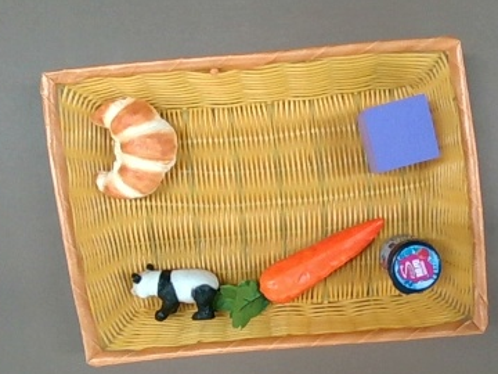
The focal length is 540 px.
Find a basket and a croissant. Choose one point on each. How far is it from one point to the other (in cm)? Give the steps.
Basket: pixel (270, 175), depth ≈ 56.3 cm
Croissant: pixel (143, 136), depth ≈ 51.2 cm
Offset across the image ≈ 12.2 cm
Depth offset = 56.3 - 51.2 = 5.1 cm
Distance = sqrt(offset across the image^2 + depth offset^2) = sqrt(12.2^2 + 5.1^2) = 13.2 cm
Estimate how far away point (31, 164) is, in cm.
56.3
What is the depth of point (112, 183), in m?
0.53
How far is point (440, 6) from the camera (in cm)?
55.2
